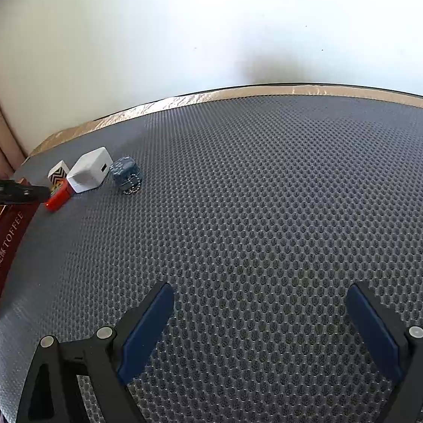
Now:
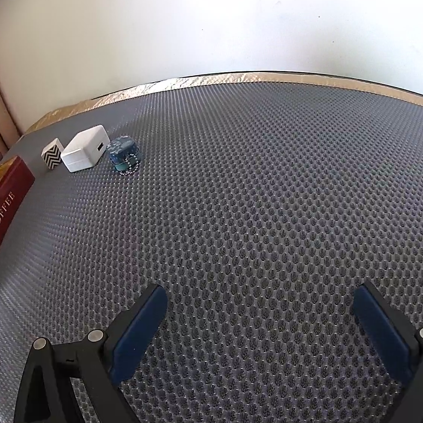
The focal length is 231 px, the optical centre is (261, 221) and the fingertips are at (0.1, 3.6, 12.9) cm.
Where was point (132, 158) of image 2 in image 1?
[134, 178]
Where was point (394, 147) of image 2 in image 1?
[387, 149]
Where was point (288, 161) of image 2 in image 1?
[280, 172]
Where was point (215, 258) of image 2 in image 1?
[211, 268]
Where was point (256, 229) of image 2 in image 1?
[249, 239]
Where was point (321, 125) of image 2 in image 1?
[313, 133]
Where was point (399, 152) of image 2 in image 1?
[391, 153]
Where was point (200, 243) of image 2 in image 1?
[198, 255]
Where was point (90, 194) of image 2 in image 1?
[96, 213]
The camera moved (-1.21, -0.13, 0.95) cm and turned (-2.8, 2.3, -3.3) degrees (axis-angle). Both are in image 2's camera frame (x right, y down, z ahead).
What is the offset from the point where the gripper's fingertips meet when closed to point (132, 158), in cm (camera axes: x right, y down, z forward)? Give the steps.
Match in image 1: (134, 178)
Lens distortion: too large to triangulate
Depth by eye ≈ 19.9 cm
Right of the camera ≈ -12.9 cm
Down from the camera ≈ -6.3 cm
From the fingertips = (right, down, depth) - fingertips = (-12.9, -6.3, 19.9) - (0.1, 3.6, 12.9) = (-13.0, -9.9, 7.0) cm
Would the fingertips close on that exact spot? no
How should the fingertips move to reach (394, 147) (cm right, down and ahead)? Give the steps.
Match in image 1: (387, 149)
Lens distortion: too large to triangulate
Depth by eye ≈ 20.5 cm
Right of the camera ≈ 14.0 cm
Down from the camera ≈ -7.7 cm
From the fingertips = (right, down, depth) - fingertips = (14.0, -7.7, 20.5) - (0.1, 3.6, 12.9) = (13.9, -11.3, 7.6) cm
Would the fingertips close on that exact spot? no
